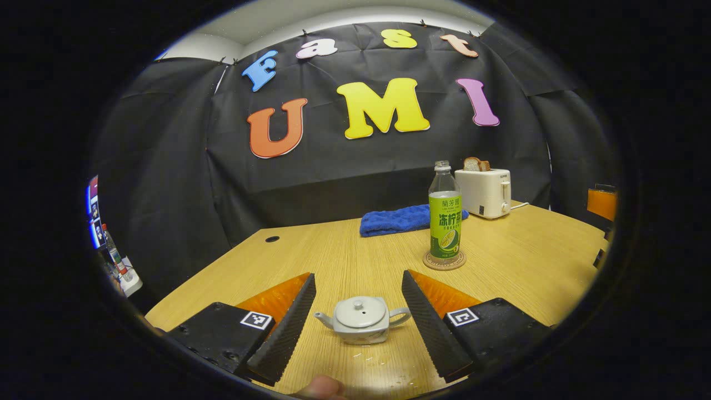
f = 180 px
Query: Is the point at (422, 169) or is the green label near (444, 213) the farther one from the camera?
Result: The point at (422, 169).
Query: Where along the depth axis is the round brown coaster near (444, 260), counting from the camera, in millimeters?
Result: ~269 millimeters.
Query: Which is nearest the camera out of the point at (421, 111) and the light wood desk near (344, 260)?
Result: The light wood desk near (344, 260).
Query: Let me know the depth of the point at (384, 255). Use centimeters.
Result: ~36.0 centimeters.
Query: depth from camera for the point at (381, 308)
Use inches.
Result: ~5.3 inches.
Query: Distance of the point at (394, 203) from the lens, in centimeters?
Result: ~63.2 centimeters.
